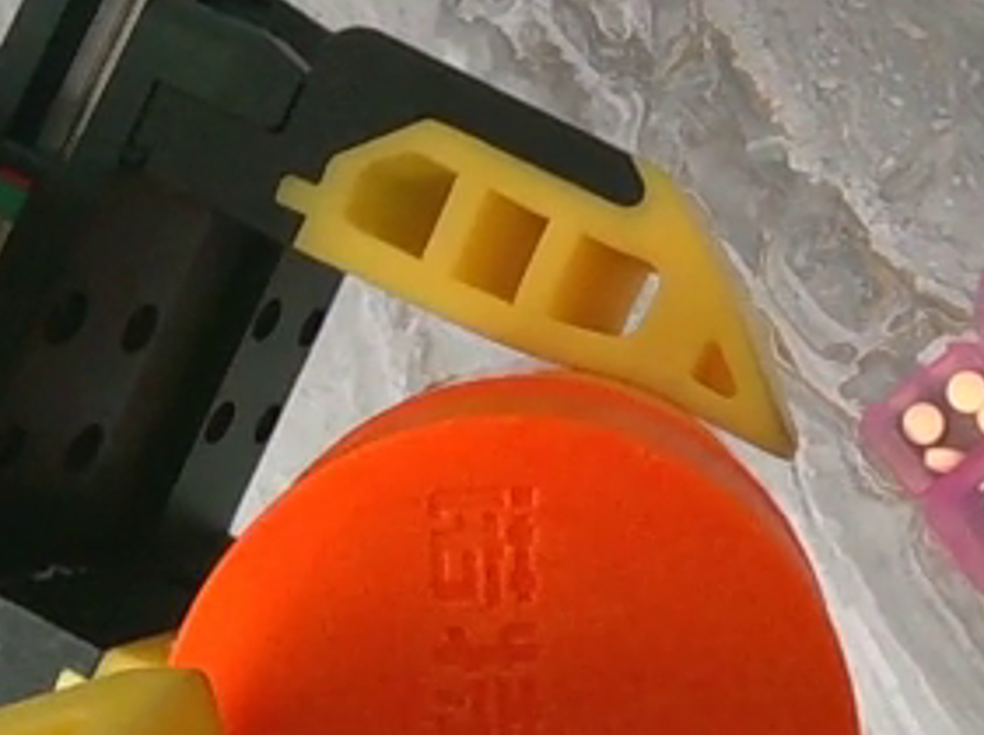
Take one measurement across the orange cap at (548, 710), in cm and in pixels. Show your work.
Physical size ≈ 4.3 cm
Opposite edges: (222, 710), (852, 710)
Size in the image = 852 − 222 = 630 px
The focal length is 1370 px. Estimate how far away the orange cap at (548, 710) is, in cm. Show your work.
Distance = focal length × physical size ÷ size in the image = 1370 × 4.3 ÷ 630 = 9.4 cm
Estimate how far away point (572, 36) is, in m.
0.463
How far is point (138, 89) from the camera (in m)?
0.151
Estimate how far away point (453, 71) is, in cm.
15.1
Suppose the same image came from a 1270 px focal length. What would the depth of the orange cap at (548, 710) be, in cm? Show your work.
Distance = focal length × physical size ÷ size in the image = 1270 × 4.3 ÷ 630 = 8.7 cm
